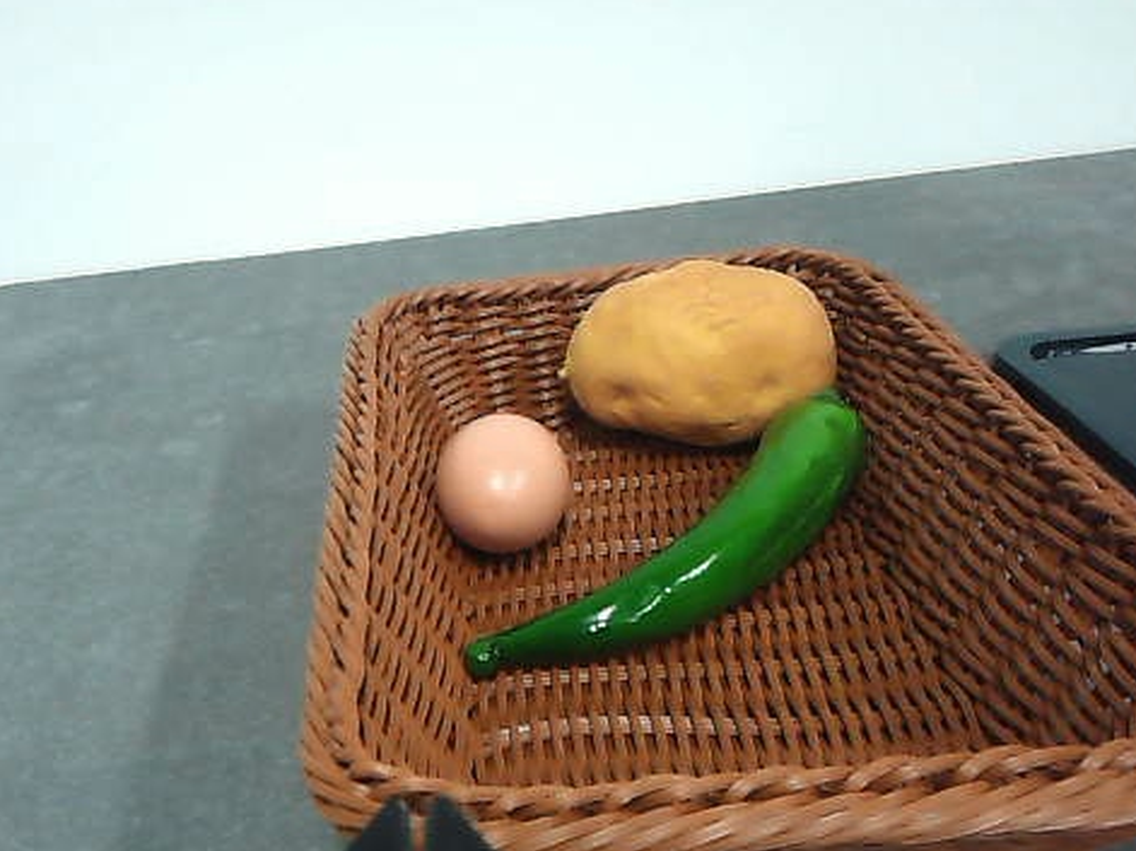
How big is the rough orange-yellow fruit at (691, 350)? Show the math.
True size ≈ 8.9 cm
Edges: (575, 334), (833, 371)
Size in pixels = √((833 − 575)² + (371 − 334)²) = 261 px
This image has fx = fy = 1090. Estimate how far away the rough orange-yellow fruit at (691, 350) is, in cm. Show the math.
Distance from the camera = focal length × true size / size in pixels = 1090 × 8.9 / 261 = 37.2 cm
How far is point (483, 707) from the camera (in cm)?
30.1
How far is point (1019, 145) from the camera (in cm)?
69.9
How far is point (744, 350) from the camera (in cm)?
36.9
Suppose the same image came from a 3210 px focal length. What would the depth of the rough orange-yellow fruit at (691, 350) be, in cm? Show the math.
Distance from the camera = focal length × true size / size in pixels = 3210 × 8.9 / 261 = 109.5 cm
